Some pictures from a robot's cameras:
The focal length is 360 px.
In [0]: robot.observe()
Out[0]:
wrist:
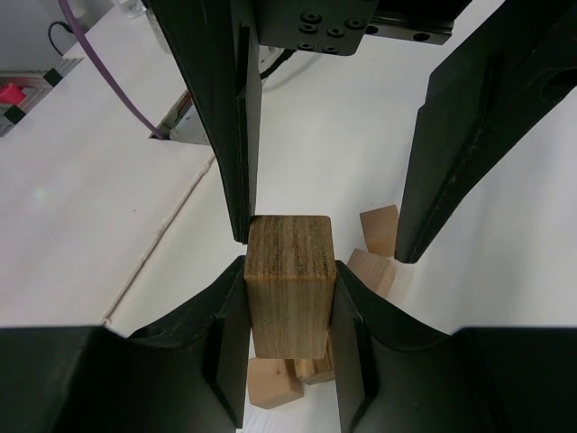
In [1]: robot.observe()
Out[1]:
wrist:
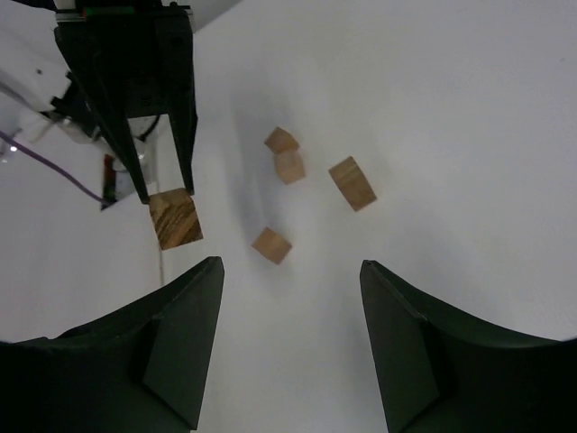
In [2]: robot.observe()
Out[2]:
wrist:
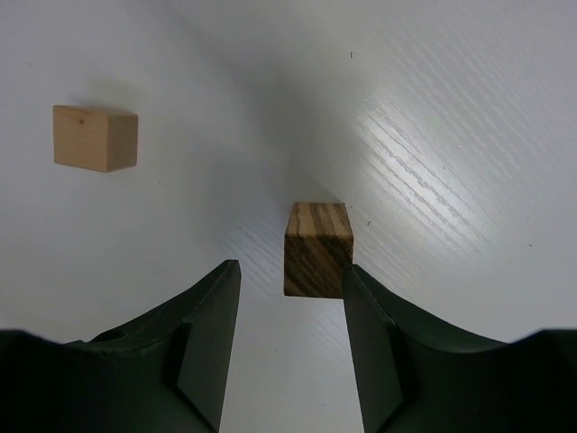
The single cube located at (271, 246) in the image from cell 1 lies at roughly 16 in from the camera.
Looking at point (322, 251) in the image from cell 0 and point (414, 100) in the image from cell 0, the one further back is point (414, 100) in the image from cell 0.
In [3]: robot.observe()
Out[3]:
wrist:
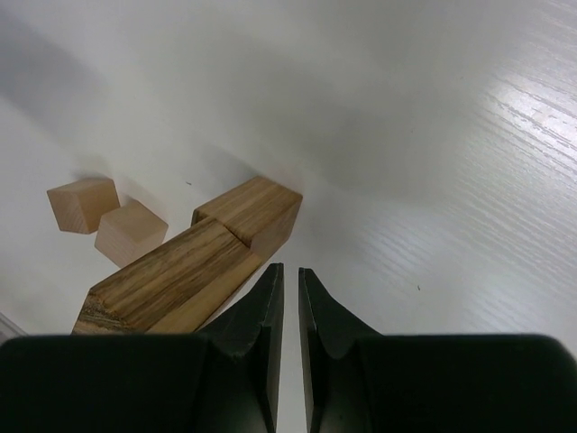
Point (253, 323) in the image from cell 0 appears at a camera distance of 5 in.
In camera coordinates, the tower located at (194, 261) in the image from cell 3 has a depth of 5 in.
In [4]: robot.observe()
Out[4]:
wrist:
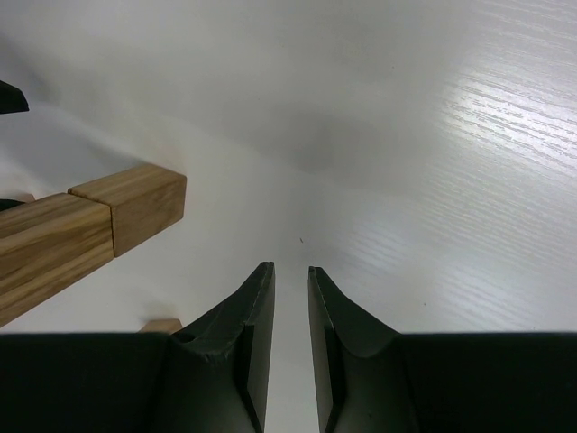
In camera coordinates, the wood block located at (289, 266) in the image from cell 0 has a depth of 5 in.
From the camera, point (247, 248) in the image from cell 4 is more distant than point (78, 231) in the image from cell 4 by 3 in.
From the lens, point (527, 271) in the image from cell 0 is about 10 in away.
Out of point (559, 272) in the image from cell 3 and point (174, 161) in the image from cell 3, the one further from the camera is point (174, 161) in the image from cell 3.
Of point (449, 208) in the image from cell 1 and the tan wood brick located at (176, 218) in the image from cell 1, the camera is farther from point (449, 208) in the image from cell 1.
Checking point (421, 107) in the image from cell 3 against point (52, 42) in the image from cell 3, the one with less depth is point (421, 107) in the image from cell 3.
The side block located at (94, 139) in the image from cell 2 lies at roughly 7 in from the camera.
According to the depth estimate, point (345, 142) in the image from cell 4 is 7 in from the camera.
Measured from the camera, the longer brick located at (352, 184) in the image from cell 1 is 15 in away.
